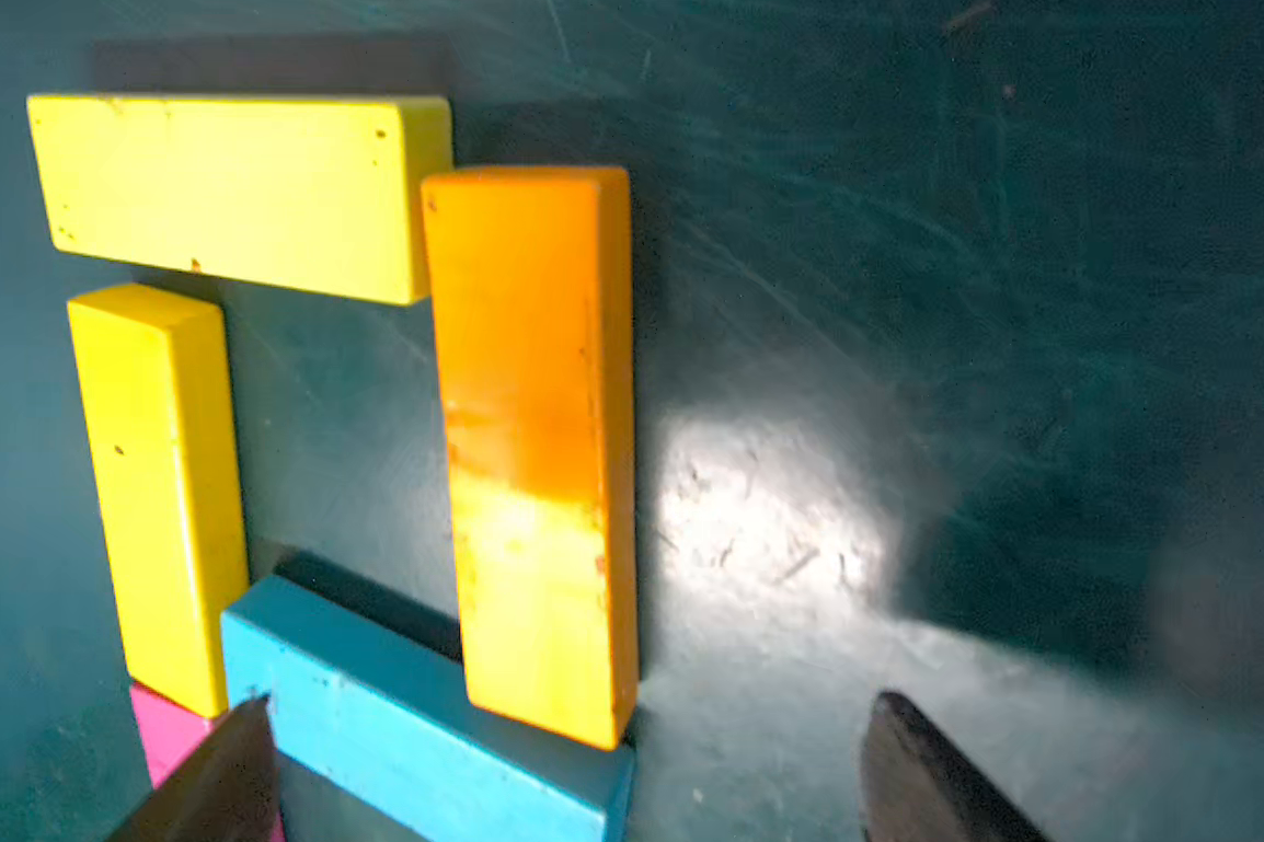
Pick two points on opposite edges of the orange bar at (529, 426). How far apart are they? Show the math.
Real size ~ 8.8 cm
Endpoints: (525, 168), (535, 726)
Size in the image = sqrt((535 - 525)**2 + (726 - 168)**2) = 558 px
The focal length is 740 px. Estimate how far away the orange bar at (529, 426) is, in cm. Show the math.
Depth = focal length * real size / size in the image = 740 * 8.8 / 558 = 11.7 cm
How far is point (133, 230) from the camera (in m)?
0.139
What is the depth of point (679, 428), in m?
0.116
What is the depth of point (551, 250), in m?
0.103
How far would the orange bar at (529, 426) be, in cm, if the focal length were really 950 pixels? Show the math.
Depth = focal length * real size / size in the image = 950 * 8.8 / 558 = 15.0 cm
